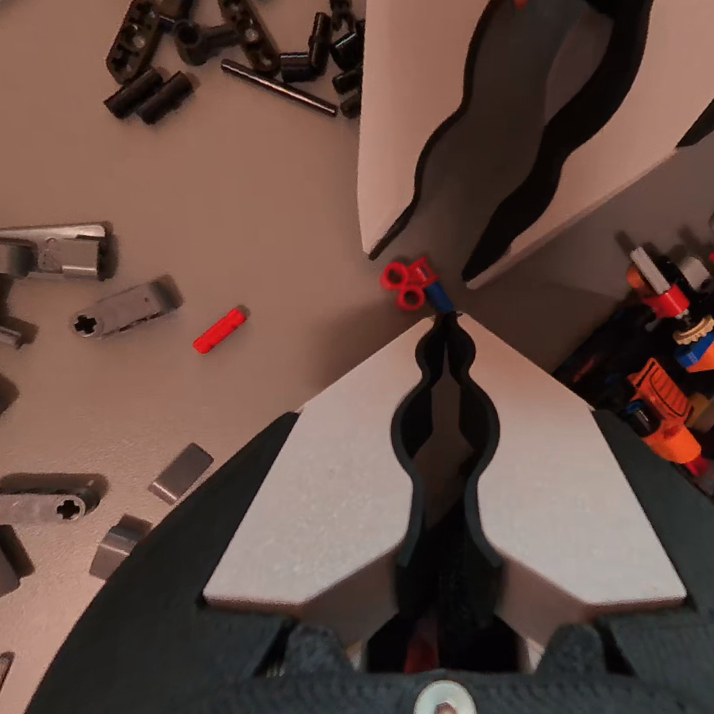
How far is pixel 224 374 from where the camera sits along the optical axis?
5.99 inches

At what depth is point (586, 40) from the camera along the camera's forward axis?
16.1cm

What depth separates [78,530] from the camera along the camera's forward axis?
14.9 cm

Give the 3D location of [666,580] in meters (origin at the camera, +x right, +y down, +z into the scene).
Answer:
(0.041, 0.029, 0.058)

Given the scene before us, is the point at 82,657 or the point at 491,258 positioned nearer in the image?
the point at 82,657

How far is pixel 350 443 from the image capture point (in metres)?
0.089

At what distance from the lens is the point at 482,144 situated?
15.8cm

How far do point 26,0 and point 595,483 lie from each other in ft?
0.591

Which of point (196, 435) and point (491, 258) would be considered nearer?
point (491, 258)

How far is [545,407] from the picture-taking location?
9.0cm

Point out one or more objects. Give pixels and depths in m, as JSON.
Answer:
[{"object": "small red connector", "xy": [404, 283], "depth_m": 0.151}, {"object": "single red pin", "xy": [219, 330], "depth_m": 0.147}]

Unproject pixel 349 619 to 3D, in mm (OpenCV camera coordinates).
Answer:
(0, 36, 68)

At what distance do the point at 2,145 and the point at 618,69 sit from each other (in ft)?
0.496

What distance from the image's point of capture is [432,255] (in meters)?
0.157

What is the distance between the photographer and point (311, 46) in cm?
15.0

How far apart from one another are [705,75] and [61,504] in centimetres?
17.7

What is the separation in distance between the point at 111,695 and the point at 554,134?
127mm
